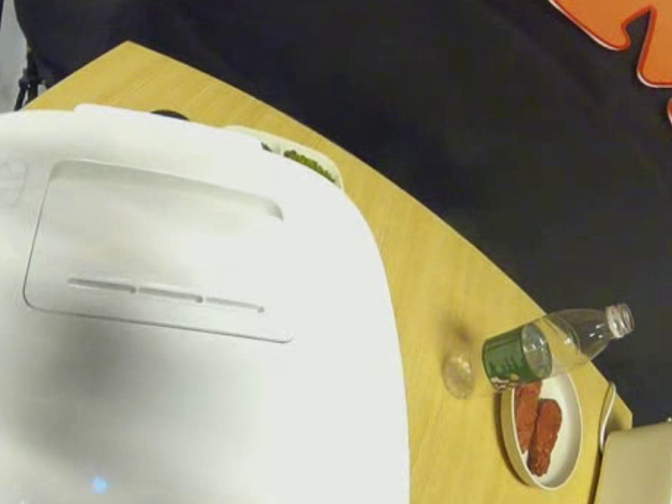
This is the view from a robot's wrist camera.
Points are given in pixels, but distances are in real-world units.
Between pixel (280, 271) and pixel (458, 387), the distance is 38.0 centimetres.
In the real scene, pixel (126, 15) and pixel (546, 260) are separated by 77.4 centimetres, point to point.
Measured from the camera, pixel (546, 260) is 68.1 centimetres away.
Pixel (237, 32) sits 61.1 centimetres from the camera.
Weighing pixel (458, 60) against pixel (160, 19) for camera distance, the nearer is pixel (458, 60).
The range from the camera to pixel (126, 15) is 63.6 centimetres.
